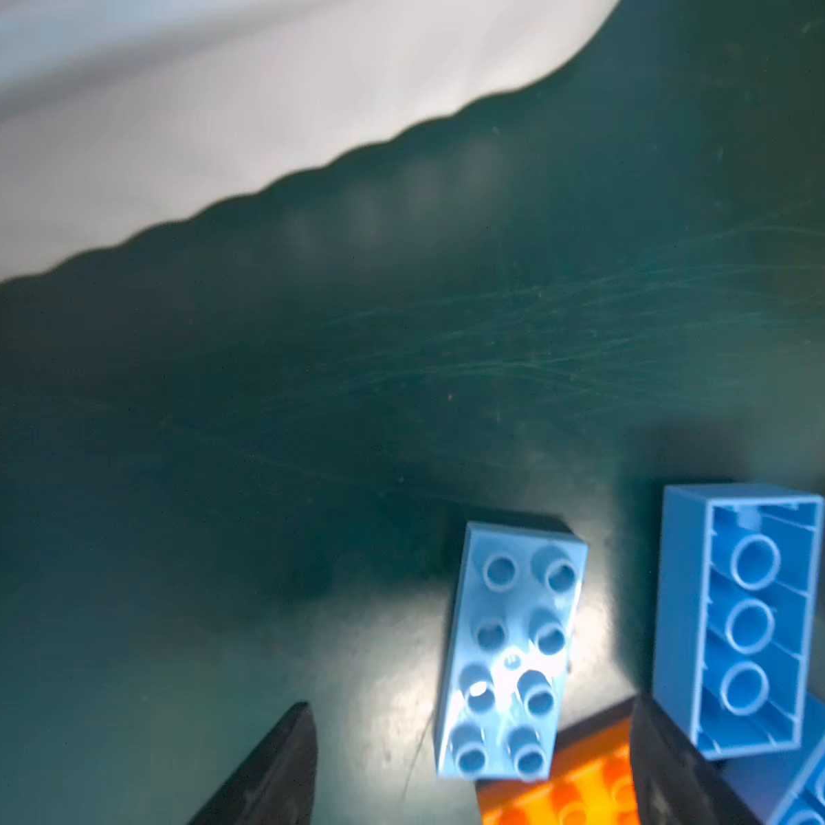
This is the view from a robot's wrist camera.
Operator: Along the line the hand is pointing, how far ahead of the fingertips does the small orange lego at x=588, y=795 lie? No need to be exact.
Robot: Something like 1 centimetre.
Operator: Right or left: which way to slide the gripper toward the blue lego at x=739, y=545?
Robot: Confirmed: right.
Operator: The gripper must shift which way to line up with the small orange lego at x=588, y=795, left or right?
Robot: Right, as far as I can tell.
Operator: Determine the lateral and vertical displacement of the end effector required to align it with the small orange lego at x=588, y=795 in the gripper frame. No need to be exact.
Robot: The gripper should go 3 centimetres to the right and 5 centimetres down.
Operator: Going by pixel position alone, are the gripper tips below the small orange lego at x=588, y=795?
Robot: No.
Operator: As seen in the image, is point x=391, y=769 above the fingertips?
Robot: No.
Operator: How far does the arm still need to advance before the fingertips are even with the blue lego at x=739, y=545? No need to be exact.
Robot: Approximately 3 centimetres.
